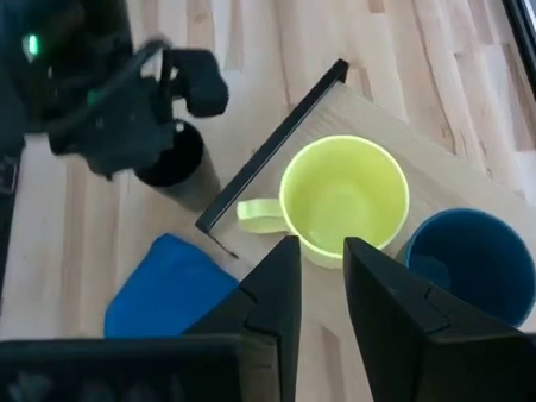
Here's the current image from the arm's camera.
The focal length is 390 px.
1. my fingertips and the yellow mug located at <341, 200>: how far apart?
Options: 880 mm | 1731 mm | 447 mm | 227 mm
227 mm
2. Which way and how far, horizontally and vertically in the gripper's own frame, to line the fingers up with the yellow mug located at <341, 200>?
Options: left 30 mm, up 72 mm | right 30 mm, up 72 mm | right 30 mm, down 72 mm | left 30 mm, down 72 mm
right 30 mm, down 72 mm
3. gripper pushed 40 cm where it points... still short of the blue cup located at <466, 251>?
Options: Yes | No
No
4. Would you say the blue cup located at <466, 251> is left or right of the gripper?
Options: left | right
right
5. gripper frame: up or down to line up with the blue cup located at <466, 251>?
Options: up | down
down
